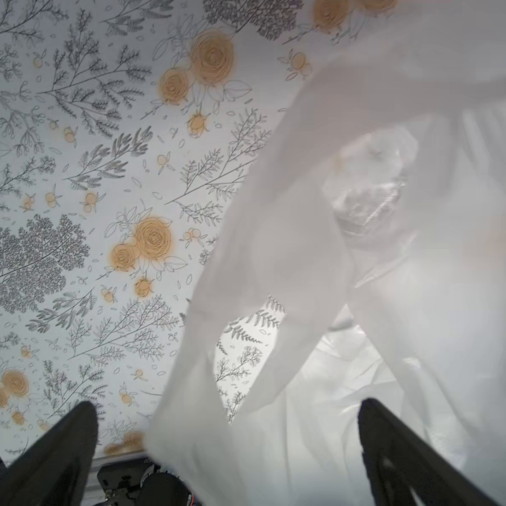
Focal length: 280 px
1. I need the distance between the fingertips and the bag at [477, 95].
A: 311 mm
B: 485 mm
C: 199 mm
A
